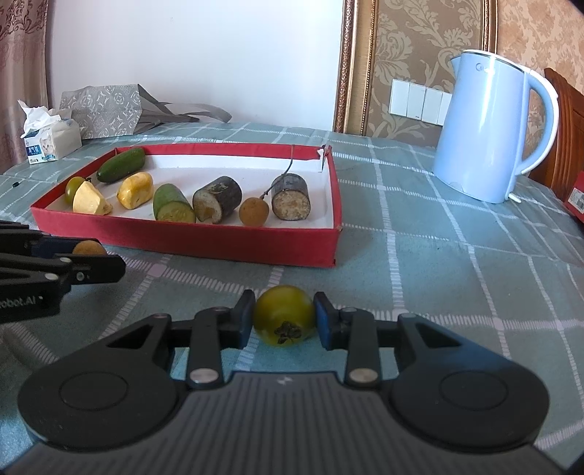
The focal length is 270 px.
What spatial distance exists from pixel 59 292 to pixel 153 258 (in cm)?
11.0

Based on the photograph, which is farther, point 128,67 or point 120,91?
point 128,67

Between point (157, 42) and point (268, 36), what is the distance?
375mm

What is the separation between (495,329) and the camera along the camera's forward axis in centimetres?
14.9

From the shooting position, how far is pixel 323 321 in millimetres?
98

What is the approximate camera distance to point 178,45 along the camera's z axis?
0.655 metres

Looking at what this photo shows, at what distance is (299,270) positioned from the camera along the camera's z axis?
204mm

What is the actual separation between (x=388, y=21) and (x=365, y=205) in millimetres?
520

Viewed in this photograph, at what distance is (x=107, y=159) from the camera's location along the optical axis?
1.087 ft

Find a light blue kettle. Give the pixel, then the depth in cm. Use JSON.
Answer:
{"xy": [489, 128], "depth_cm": 29.9}

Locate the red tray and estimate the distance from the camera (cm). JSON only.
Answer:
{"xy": [189, 241], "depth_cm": 19.4}

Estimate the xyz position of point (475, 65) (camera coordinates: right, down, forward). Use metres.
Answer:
(0.288, -0.250, 0.276)

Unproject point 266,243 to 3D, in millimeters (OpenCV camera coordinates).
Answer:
(-12, 9, 190)

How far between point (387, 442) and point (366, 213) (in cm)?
25.9

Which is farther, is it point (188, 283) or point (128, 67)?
point (128, 67)

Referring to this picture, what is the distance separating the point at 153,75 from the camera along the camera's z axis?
71.9cm

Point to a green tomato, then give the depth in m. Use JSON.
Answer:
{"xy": [284, 315], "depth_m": 0.116}

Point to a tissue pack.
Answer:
(51, 139)

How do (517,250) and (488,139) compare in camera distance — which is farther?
(488,139)

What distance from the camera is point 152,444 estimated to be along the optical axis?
3.4cm

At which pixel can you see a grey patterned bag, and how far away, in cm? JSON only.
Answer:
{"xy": [106, 106], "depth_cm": 48.3}

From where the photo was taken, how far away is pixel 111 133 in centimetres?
49.4
